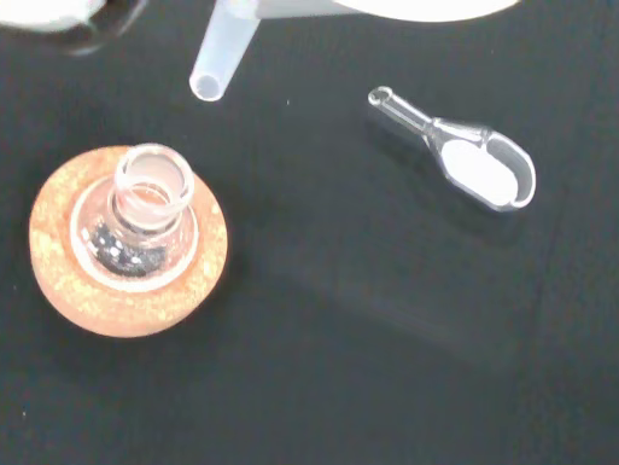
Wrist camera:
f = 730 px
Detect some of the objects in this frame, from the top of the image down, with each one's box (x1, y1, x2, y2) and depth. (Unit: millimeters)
- glass weighing funnel: [368, 87, 536, 213], 418 mm
- white powder: [442, 140, 519, 207], 417 mm
- clear glass flask: [70, 144, 199, 292], 280 mm

